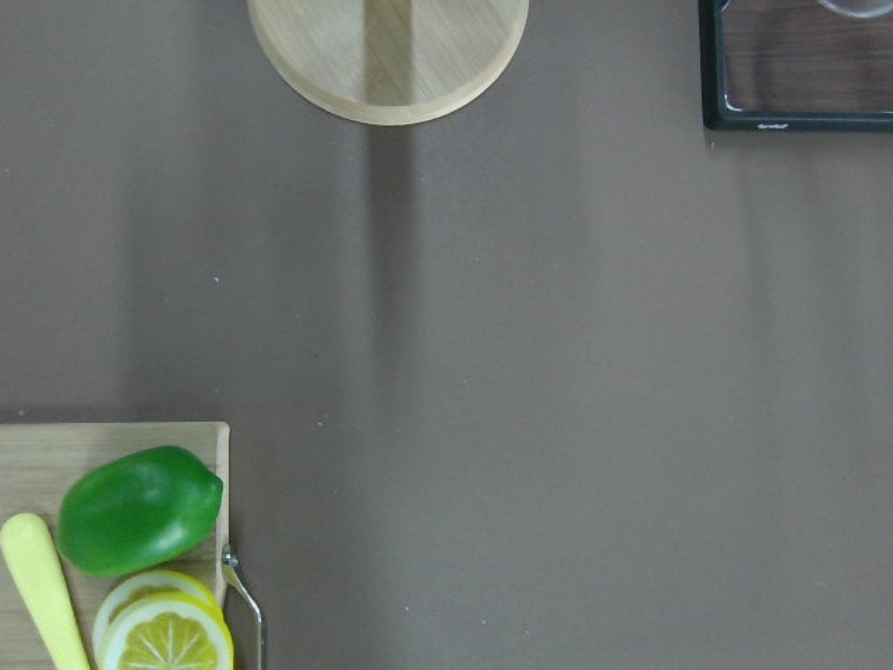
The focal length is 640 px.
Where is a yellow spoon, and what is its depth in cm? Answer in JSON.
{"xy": [25, 543], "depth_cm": 29.7}
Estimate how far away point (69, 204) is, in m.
0.336
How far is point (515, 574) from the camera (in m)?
0.329
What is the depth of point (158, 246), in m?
0.336
